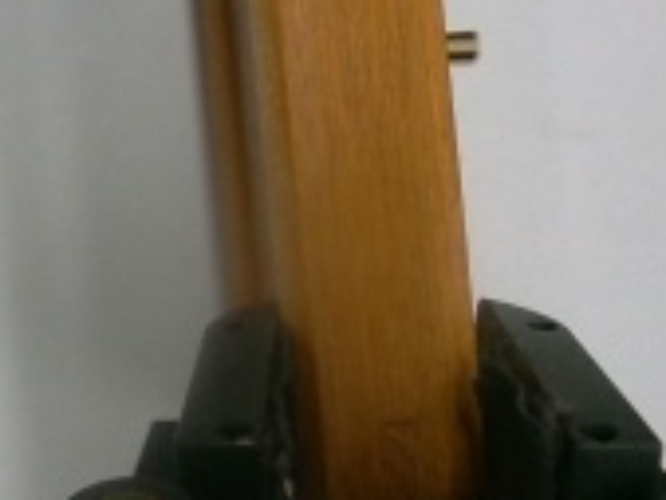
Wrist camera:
* **the point at (392, 340) range from camera (centimetres):** 9.4
* **distance from camera to the point at (171, 202) (centimetres):** 20.5
* **the point at (179, 309) camera distance (centimetres):** 20.2
* **extra camera distance the point at (443, 470) compared to the point at (214, 450) (centimetres):** 2.2
* **distance from the point at (443, 470) to the point at (392, 340) (centimetres):** 1.5
